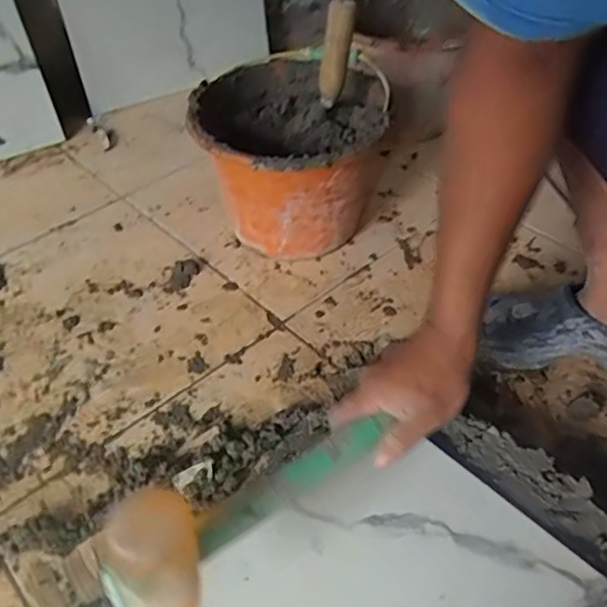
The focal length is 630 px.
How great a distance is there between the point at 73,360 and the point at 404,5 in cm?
90.5

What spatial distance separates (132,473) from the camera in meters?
0.64

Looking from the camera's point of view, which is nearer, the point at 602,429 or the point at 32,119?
the point at 602,429

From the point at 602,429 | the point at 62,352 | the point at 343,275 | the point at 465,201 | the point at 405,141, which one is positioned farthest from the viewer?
the point at 405,141

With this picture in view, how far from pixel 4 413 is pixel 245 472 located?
0.982 feet

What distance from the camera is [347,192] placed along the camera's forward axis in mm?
818

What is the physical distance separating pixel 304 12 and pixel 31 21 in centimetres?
61.0

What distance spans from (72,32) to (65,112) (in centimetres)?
14.7

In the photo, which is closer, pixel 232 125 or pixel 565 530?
pixel 565 530

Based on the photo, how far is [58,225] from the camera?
982 millimetres

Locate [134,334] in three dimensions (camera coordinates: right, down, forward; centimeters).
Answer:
(-21.8, 4.0, 80.7)

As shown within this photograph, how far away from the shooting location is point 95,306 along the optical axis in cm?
84.6

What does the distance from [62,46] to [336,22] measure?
1.953 ft

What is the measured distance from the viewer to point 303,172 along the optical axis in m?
0.76

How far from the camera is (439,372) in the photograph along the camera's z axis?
487 mm

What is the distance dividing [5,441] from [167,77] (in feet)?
2.73

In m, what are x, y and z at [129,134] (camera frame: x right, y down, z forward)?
(-0.326, -0.317, 1.171)

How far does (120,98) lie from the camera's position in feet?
4.03

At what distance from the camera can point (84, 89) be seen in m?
1.19

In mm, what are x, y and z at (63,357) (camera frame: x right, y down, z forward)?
(-301, 68, 786)

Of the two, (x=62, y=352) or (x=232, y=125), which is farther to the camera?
(x=232, y=125)

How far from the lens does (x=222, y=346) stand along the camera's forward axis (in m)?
0.79

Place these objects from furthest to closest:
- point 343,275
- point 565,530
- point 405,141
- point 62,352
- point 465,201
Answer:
point 405,141 > point 343,275 > point 62,352 > point 565,530 > point 465,201
